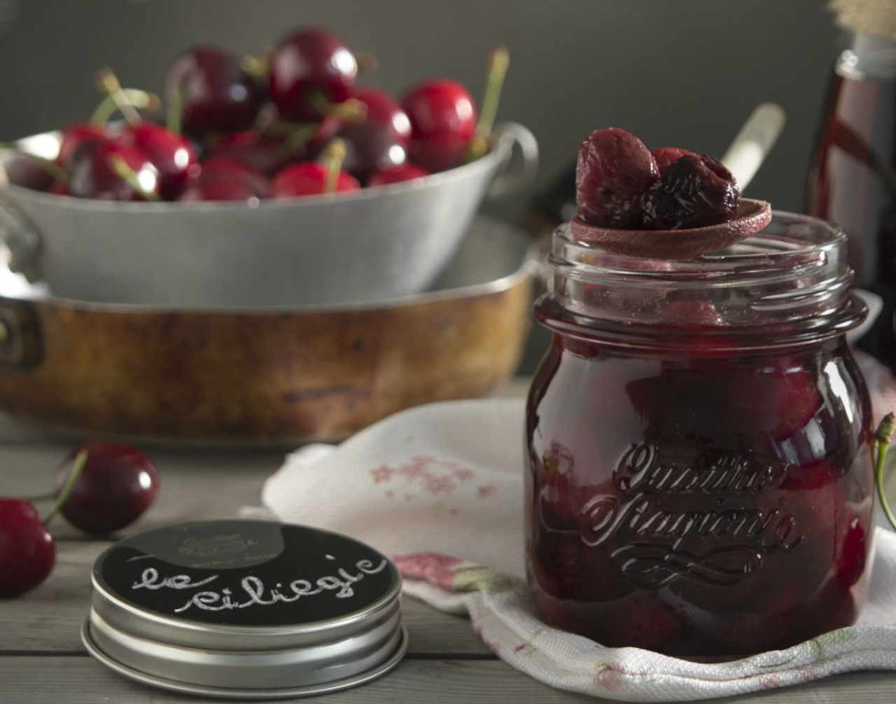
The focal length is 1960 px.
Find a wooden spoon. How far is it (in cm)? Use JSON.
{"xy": [675, 237], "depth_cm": 42.2}
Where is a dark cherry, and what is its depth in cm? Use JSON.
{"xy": [108, 487], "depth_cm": 52.5}
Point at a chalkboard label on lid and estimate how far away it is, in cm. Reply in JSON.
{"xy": [246, 574], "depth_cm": 45.3}
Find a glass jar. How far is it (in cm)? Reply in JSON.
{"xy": [701, 445], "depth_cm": 42.3}
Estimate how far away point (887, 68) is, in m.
0.557
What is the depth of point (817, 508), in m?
0.431
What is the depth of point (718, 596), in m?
0.431
